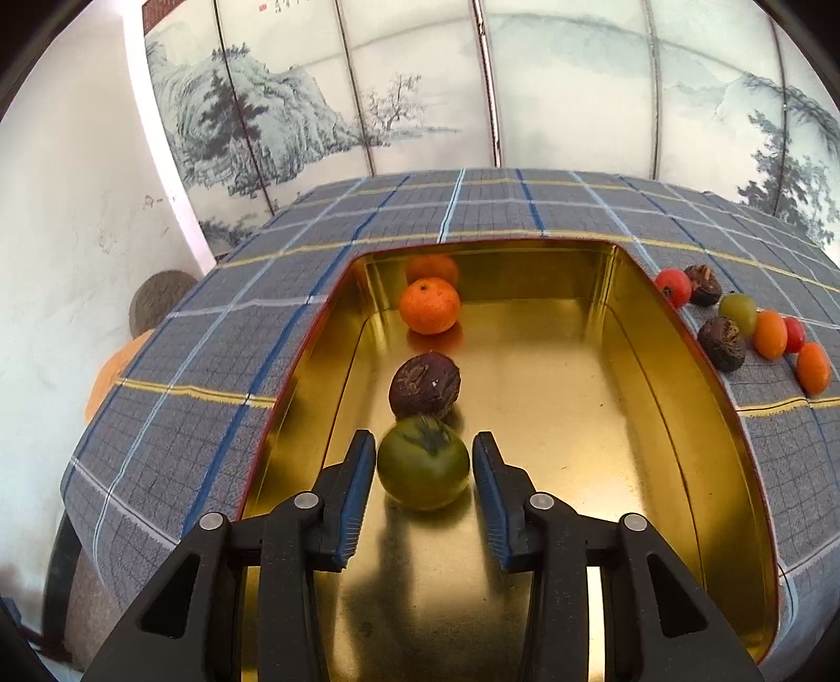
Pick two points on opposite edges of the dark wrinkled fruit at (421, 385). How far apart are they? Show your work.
Real size: about 3.3 cm
Edges: (390, 387), (460, 384)
Size in the image = sqrt((460 - 390)^2 + (387 - 384)^2) = 70 px
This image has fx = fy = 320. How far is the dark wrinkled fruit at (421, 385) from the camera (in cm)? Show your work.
Distance from the camera = focal length * real size / size in the image = 320 * 3.3 / 70 = 15.1 cm
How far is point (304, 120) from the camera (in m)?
0.909
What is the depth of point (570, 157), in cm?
72.1
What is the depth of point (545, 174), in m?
0.479
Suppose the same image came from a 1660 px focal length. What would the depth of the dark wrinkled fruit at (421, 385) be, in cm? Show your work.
Distance from the camera = focal length * real size / size in the image = 1660 * 3.3 / 70 = 78.3 cm
